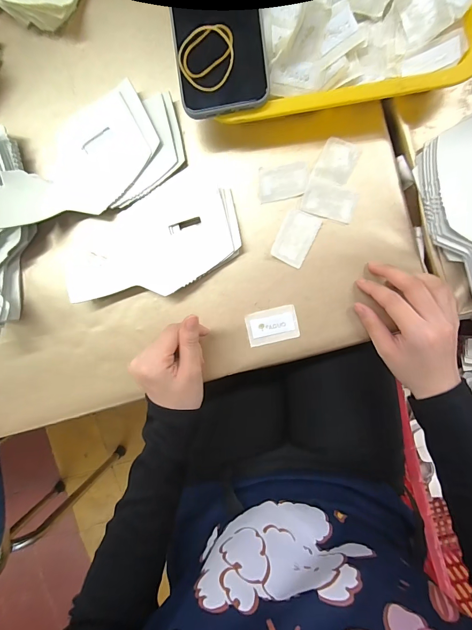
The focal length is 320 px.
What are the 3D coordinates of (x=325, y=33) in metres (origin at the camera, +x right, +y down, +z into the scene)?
(0.079, -0.248, 0.282)

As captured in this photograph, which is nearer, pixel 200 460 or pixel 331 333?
pixel 331 333

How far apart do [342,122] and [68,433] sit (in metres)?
1.172

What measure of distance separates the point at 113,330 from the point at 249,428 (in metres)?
0.218

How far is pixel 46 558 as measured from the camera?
3.990 ft

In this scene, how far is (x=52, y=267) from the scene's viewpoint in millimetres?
358

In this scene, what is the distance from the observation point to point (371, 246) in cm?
33.6

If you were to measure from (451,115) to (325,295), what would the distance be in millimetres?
210

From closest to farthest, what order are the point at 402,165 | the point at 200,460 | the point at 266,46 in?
the point at 266,46
the point at 402,165
the point at 200,460

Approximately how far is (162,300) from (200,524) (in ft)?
0.832

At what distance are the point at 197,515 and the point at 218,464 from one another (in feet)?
0.210

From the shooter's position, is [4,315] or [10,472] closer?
[4,315]

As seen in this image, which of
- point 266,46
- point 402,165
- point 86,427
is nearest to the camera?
point 266,46

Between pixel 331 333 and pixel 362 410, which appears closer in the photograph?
pixel 331 333

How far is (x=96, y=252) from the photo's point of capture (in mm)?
357

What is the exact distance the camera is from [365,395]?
41.8 centimetres

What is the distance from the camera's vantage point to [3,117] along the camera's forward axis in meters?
0.348

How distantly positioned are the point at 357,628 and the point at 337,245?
1.012 ft

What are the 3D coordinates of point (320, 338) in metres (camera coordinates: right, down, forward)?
(0.091, 0.026, 0.347)

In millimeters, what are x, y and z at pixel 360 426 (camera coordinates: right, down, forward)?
(164, 147, 420)

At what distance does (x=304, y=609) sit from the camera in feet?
0.733

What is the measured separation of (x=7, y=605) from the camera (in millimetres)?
1141

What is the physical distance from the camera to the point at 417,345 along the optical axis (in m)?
0.290
